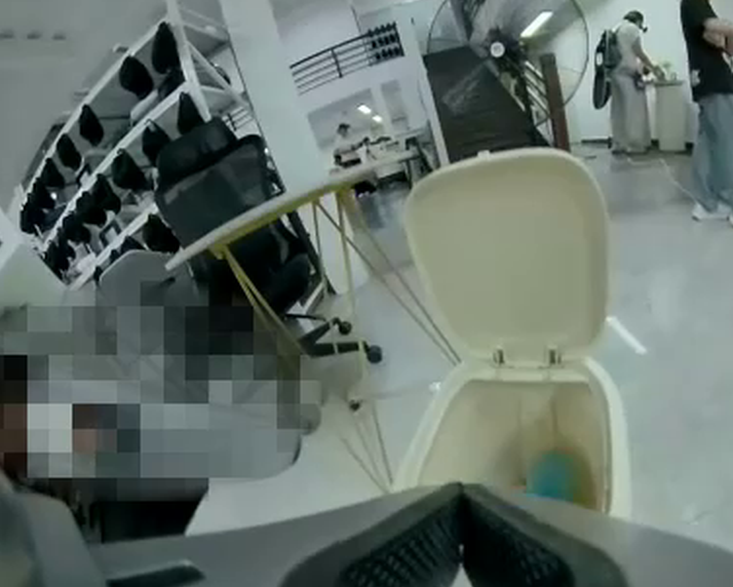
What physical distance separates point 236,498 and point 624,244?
207.4 cm

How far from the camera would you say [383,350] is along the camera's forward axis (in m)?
1.242

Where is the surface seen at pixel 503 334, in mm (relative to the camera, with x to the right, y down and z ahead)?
(156, 45, 309)

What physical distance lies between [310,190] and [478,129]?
4.318m

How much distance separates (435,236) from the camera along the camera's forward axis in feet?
0.916

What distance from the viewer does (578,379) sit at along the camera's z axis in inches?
10.09

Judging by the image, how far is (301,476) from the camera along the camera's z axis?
82.2 centimetres

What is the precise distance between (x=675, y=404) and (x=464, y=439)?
2.071 feet

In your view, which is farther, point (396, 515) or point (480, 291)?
point (480, 291)

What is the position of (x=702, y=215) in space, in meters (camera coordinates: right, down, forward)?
(2.029, -0.628, 1.068)

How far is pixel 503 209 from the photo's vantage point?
23.2 centimetres

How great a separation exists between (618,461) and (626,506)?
1.60 inches

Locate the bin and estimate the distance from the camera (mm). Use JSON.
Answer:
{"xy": [474, 426], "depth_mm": 348}

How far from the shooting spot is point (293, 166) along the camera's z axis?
1888 millimetres

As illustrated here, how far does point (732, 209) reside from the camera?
927mm

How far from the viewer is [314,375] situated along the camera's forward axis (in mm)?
1293

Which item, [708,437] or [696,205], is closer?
[708,437]

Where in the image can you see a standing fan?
[513, 24]

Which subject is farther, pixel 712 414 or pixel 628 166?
pixel 628 166
